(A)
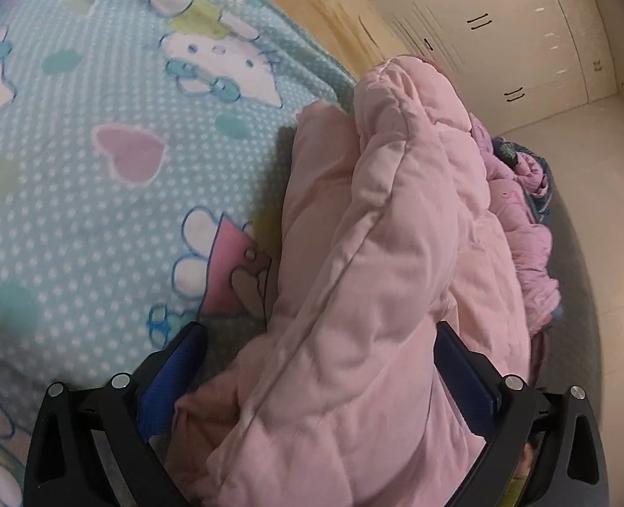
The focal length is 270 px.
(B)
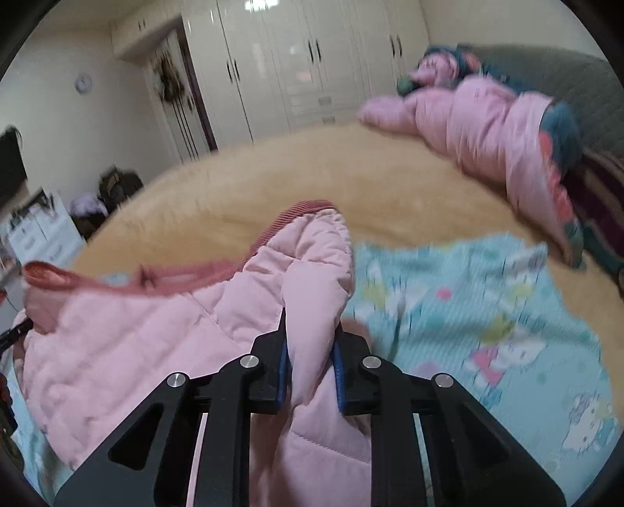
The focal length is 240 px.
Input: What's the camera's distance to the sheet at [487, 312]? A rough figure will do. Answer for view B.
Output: approx. 20 cm
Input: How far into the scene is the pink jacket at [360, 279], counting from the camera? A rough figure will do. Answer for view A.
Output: approx. 8 cm
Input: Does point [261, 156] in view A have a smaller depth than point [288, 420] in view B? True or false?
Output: false
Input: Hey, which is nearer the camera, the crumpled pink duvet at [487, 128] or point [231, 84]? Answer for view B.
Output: the crumpled pink duvet at [487, 128]
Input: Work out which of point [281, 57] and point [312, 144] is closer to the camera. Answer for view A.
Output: point [312, 144]
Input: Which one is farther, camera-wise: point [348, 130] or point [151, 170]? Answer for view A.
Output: point [348, 130]
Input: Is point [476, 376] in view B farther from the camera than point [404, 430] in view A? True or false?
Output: true
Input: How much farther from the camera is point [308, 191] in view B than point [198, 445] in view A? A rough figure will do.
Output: 52 cm
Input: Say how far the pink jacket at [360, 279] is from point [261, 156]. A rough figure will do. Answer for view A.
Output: approx. 11 cm
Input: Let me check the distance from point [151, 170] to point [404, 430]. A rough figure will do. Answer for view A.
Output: approx. 15 cm
